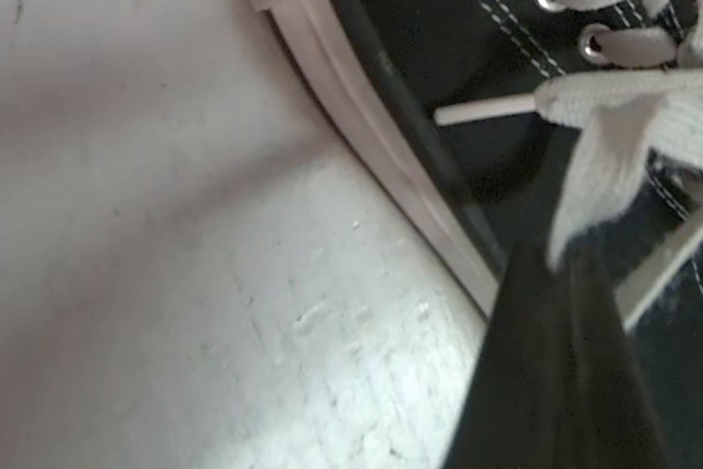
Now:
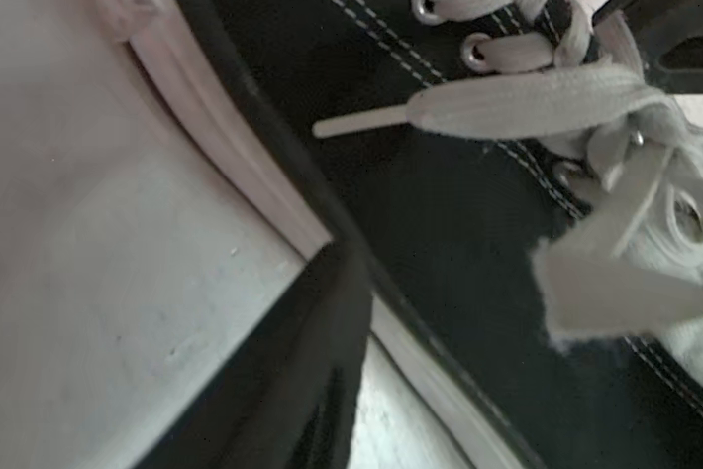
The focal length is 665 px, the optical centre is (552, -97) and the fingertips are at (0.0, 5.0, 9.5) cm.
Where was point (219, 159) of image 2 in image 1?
[348, 131]
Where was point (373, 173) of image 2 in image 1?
[497, 158]
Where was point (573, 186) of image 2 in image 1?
[686, 187]
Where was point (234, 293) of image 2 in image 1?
[354, 264]
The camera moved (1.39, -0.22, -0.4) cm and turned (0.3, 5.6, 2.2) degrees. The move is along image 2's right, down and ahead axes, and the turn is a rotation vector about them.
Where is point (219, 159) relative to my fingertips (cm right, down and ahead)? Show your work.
Same point in image 1: (348, 131)
Lens distortion: small
Corrected for the turn = (348, 131) rotated by (-0.3, -5.6, -2.2) degrees = (283, 152)
Parallax in x = 283 − 219 = 64 px
Pixels from centre = 283 − 552 = -269 px
Depth = (focal length × move right − pixels from centre × move ahead) ÷ parallax = (665 × 1.39 − (-269) × (-0.4)) ÷ 64 = (924.35 − 107.6) ÷ 64 = 816.75 ÷ 64 = 12.8 cm
Right of the camera ≈ -6.4 cm
Down from the camera ≈ 4.6 cm
From the fingertips = (right, down, depth) − fingertips = (-6.4, 4.6, 12.8) − (0.0, 5.0, 9.5) = (-6.4, -0.4, 3.3) cm
If I closed now, would that point be between the fingertips? no
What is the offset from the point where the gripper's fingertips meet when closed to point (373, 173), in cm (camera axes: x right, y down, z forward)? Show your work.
Same point in image 1: (497, 158)
Lens distortion: small
Corrected for the turn = (497, 158) rotated by (-0.3, -5.6, -2.2) degrees = (441, 168)
Parallax in x = 441 − 373 = 68 px
Pixels from centre = 441 − 552 = -111 px
Depth = (focal length × move right − pixels from centre × move ahead) ÷ parallax = (665 × 1.39 − (-111) × (-0.4)) ÷ 68 = (924.35 − 44.4) ÷ 68 = 879.95 ÷ 68 = 12.9 cm
Right of the camera ≈ -3.5 cm
Down from the camera ≈ 4.9 cm
From the fingertips = (right, down, depth) − fingertips = (-3.5, 4.9, 12.9) − (0.0, 5.0, 9.5) = (-3.5, -0.1, 3.4) cm
If I closed now, would that point be between the fingertips? no
